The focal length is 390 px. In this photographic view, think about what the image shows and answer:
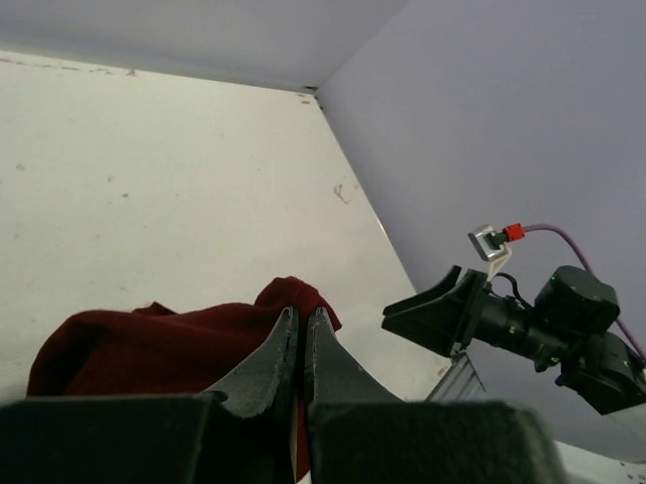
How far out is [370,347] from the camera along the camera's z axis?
70.1cm

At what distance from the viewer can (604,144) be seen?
68.1 cm

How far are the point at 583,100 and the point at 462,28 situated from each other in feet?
0.885

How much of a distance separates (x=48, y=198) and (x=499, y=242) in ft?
1.687

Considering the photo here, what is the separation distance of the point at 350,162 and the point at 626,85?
0.552m

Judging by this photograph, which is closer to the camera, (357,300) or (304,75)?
(357,300)

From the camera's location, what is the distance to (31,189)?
0.427m

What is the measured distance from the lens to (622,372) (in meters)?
0.404

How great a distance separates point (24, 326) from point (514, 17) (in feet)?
2.890

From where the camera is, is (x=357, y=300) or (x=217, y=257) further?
(x=357, y=300)

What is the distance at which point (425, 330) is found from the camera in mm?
442

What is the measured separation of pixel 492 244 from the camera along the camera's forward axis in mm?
461

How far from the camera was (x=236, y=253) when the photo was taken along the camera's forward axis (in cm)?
58.4

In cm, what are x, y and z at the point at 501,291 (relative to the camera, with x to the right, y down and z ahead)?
(36.7, 10.0, 83.9)

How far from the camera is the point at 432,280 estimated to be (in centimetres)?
92.1

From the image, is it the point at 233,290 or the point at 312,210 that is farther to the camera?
the point at 312,210

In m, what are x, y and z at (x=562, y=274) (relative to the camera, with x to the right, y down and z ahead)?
(0.248, 0.031, 0.415)
